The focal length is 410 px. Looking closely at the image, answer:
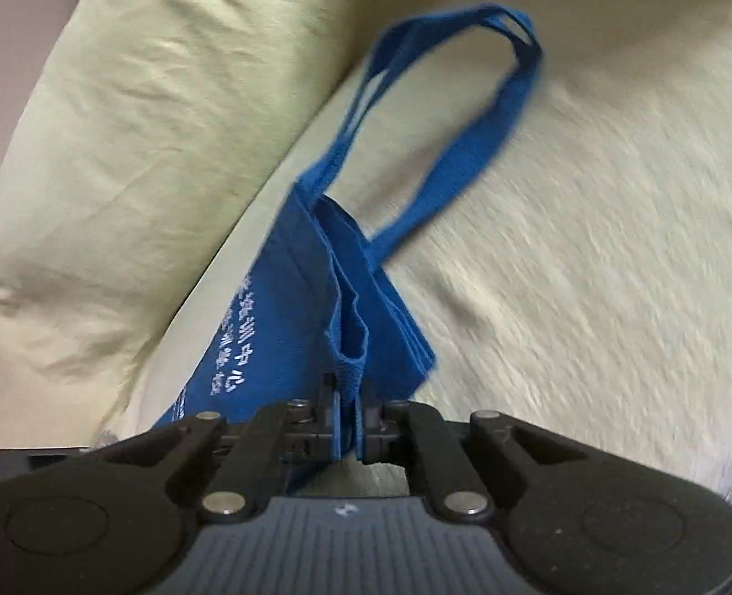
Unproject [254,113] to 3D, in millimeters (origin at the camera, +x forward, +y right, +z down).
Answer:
(487, -145, -242)

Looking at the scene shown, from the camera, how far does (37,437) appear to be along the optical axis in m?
0.776

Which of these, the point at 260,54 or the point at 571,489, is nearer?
the point at 571,489

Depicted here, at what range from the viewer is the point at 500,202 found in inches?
5.95

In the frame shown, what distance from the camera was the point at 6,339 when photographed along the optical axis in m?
0.632

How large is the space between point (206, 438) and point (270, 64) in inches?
19.73

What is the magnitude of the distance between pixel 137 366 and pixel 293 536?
82.3cm

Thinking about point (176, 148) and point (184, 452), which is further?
point (176, 148)

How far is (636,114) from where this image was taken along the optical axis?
11.3 cm

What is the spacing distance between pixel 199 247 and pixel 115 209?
0.150 meters

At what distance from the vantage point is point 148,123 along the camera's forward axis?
47.5cm

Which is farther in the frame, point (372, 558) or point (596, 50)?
point (596, 50)

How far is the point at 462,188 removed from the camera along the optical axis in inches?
6.63

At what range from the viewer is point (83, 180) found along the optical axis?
49.5 cm

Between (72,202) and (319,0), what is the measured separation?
1.531 feet

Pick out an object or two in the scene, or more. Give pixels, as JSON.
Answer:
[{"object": "bag", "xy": [349, 356]}]

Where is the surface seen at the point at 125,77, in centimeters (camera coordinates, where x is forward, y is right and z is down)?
(43.6, -32.8, -30.3)

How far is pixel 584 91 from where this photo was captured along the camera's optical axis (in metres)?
0.138
